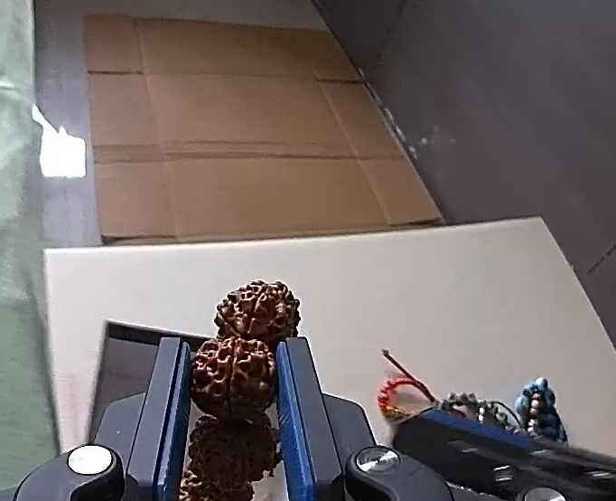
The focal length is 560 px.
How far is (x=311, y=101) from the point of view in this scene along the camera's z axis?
1.256 metres

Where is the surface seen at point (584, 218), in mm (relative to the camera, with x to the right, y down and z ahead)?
(459, -45, 836)

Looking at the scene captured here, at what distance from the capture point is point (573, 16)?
2.601ft

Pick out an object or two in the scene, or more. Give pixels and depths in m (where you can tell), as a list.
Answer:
- brown bead bracelet [237,373]
- black box [126,351]: 0.261 m

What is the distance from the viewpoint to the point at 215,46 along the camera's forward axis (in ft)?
4.179

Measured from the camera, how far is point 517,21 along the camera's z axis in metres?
0.905

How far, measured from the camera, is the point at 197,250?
36.0cm

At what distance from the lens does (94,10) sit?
3.998ft

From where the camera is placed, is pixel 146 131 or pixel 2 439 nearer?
pixel 2 439

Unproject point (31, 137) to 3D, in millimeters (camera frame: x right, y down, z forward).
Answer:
(-221, -90, 400)

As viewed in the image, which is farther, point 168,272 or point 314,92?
point 314,92

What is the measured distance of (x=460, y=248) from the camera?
0.449m

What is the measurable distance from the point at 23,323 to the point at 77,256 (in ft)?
0.179

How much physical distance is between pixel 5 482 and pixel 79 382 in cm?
7.1

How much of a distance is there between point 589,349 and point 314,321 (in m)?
0.251

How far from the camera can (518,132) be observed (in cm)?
94.9

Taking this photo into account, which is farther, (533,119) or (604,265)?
(533,119)
